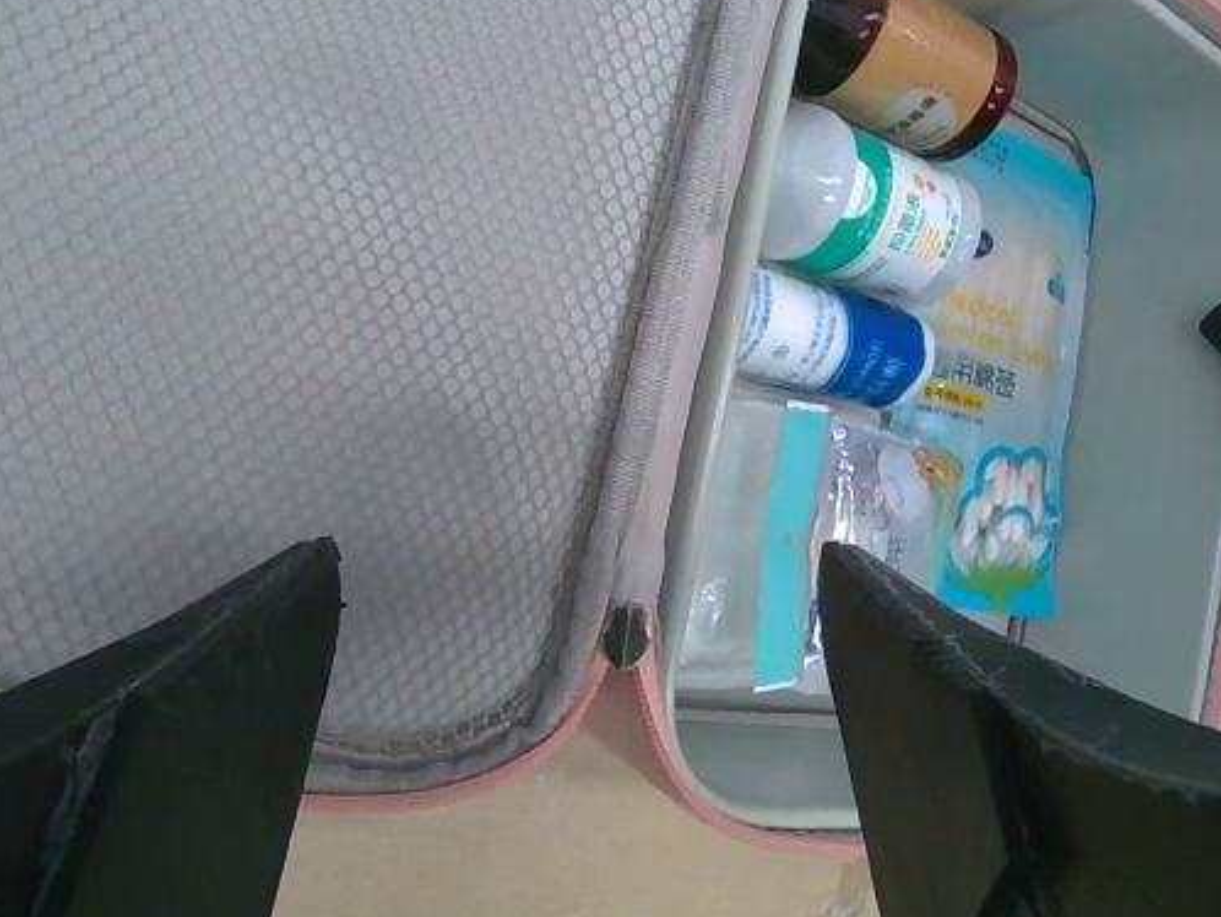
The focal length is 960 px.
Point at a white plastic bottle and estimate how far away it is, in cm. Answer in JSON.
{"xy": [866, 216], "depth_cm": 27.1}
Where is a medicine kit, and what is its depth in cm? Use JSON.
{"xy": [300, 175], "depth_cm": 17.6}
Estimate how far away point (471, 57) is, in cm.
18.8
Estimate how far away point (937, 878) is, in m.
0.095
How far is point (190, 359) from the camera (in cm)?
17.0
